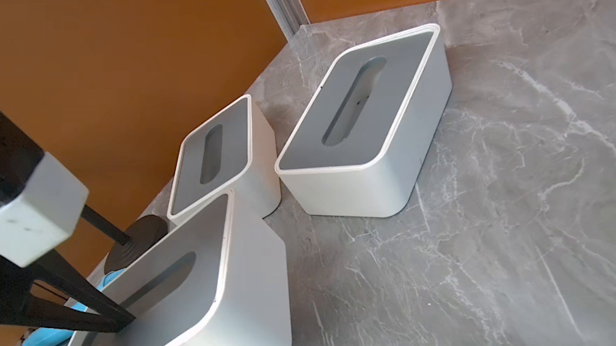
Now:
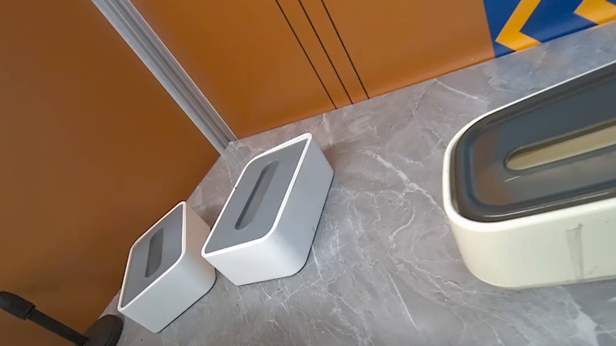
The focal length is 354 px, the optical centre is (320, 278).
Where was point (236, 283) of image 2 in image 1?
[309, 212]
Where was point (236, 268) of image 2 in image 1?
[317, 194]
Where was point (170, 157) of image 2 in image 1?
[230, 34]
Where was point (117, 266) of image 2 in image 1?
[162, 159]
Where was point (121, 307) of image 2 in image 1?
[172, 214]
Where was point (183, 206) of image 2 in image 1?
[247, 101]
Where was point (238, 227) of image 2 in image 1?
[326, 141]
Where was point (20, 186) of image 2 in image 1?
[59, 42]
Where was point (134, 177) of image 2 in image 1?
[189, 52]
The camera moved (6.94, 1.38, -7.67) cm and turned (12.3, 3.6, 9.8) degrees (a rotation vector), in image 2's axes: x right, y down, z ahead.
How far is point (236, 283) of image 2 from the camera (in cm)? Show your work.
Same point in image 1: (309, 212)
Lens distortion: small
With the camera's turn undone = (309, 212) rotated by (-12.3, -3.6, -9.8) degrees = (283, 293)
Shift in x = 283 - 236 = 47 px
Pixels from centre = 283 - 320 = -37 px
Depth = (focal length * move right - pixels from centre * move ahead) / shift = (354 * 6.94 - (-37) * (-7.67)) / 47 = (2456.76 - 283.79) / 47 = 2172.97 / 47 = 46.2 cm
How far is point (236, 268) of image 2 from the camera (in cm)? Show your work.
Same point in image 1: (317, 194)
Lens distortion: small
With the camera's turn undone = (317, 194) rotated by (-12.3, -3.6, -9.8) degrees = (288, 275)
Shift in x = 288 - 236 = 52 px
Pixels from centre = 288 - 320 = -32 px
Depth = (focal length * move right - pixels from centre * move ahead) / shift = (354 * 6.94 - (-32) * (-7.67)) / 52 = (2456.76 - 245.44) / 52 = 2211.32 / 52 = 42.5 cm
